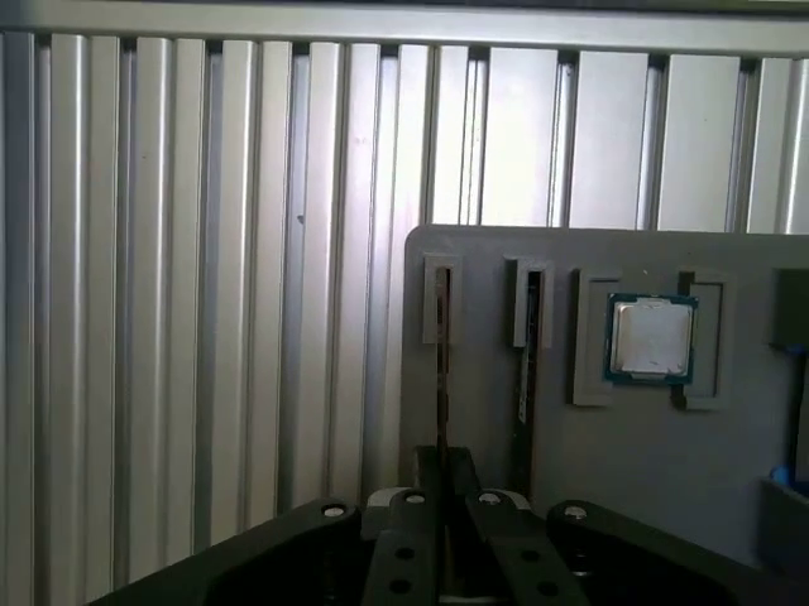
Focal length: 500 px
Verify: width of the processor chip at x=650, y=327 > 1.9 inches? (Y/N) N
